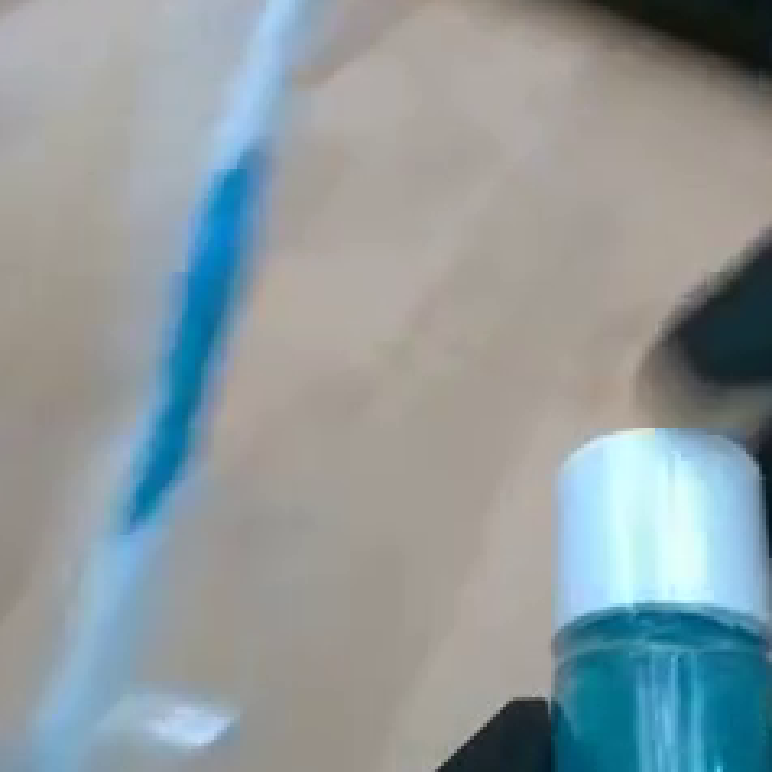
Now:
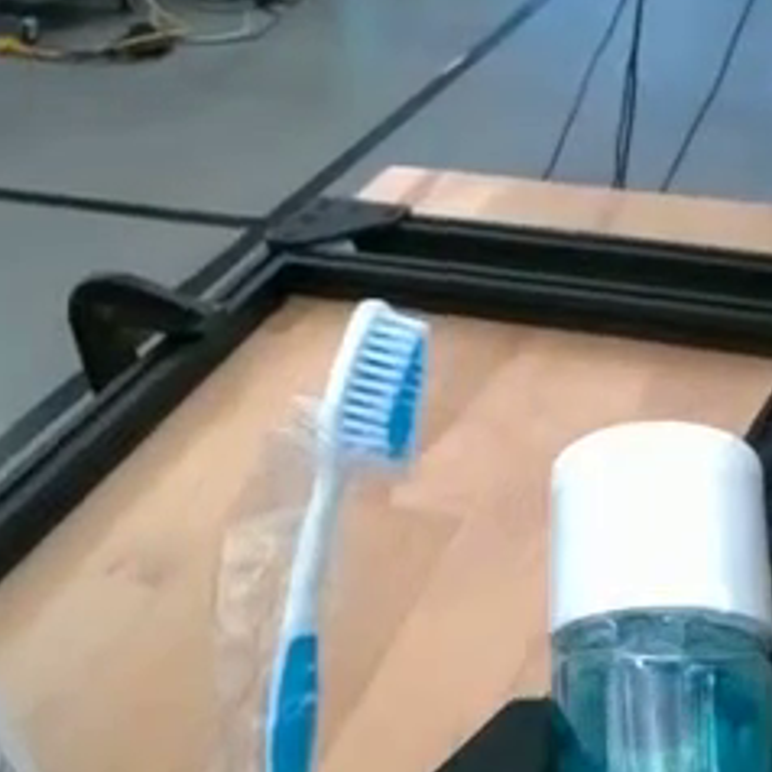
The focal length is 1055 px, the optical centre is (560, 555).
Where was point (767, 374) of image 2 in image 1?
[718, 86]
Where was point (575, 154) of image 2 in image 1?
out of view
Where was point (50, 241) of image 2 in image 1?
out of view
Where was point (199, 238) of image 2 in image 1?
out of view
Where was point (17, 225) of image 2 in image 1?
out of view
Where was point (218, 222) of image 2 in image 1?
out of view
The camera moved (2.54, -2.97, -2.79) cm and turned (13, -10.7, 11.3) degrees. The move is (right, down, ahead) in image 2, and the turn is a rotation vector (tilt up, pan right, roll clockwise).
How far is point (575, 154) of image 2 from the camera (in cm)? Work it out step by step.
In image 1: out of view, so can't triangulate
Depth by eye ≈ 294.7 cm
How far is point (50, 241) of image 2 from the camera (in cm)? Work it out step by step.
In image 1: out of view, so can't triangulate
Depth by eye ≈ 263.1 cm
